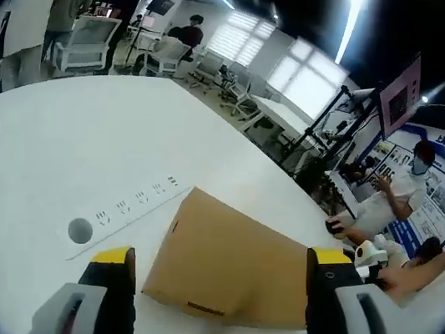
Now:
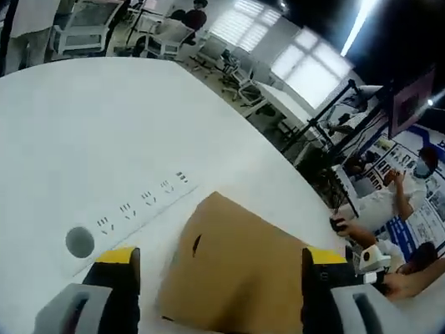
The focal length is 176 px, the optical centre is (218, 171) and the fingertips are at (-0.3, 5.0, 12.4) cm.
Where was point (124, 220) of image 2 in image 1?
[120, 215]
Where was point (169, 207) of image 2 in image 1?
[160, 206]
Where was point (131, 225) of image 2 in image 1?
[126, 218]
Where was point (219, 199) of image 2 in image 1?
[198, 194]
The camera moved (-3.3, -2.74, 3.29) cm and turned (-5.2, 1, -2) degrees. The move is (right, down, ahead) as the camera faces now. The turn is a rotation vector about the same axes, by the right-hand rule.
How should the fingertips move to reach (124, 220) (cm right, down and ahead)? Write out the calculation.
Match in image 1: (120, 215)
Lens distortion: noticeable, but triangulation still works here
With the camera's turn undone = (120, 215) rotated by (5.2, -1, 2) degrees = (117, 195)
Disparity in y = 195 - 220 = -25 px
Pixels from centre = 195 - 171 = 24 px
Depth = (focal length * move down - pixels from centre * move ahead) / disparity = (176 * (-2.74) - 24 * 3.29) / (-25) = (-482.24 - 78.96) / (-25) = -561.2 / (-25) = 22.4 cm
Right of the camera ~ -13.7 cm
Down from the camera ~ 7.2 cm
From the fingertips = (right, down, depth) - fingertips = (-13.7, 7.2, 22.4) - (-0.3, 5.0, 12.4) = (-13.4, 2.2, 10.0) cm
Between the fingers? no
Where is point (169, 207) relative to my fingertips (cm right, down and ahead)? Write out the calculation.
Match in image 1: (160, 206)
Lens distortion: small
With the camera's turn undone = (160, 206) rotated by (5.2, -1, 2) degrees = (156, 188)
Disparity in y = 188 - 207 = -19 px
Pixels from centre = 188 - 171 = 17 px
Depth = (focal length * move down - pixels from centre * move ahead) / disparity = (176 * (-2.74) - 17 * 3.29) / (-19) = (-482.24 - 55.93) / (-19) = -538.17 / (-19) = 28.3 cm
Right of the camera ~ -8.3 cm
Down from the camera ~ 6.0 cm
From the fingertips = (right, down, depth) - fingertips = (-8.3, 6.0, 28.3) - (-0.3, 5.0, 12.4) = (-8.0, 1.0, 15.9) cm
Between the fingers? no
